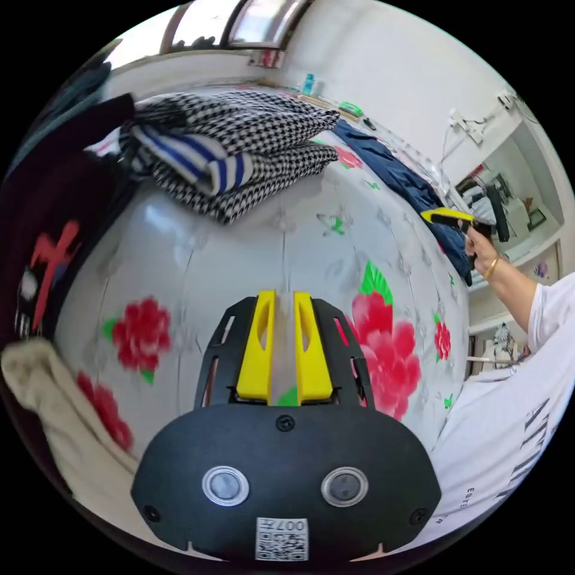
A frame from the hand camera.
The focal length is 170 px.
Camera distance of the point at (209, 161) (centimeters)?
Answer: Roughly 13.5 cm from the viewpoint.
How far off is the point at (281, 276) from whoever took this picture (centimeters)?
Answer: 18.9 cm, roughly.
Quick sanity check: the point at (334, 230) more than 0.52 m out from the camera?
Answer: no
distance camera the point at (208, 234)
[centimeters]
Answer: About 18.0 cm.
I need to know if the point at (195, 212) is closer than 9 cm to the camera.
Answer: no
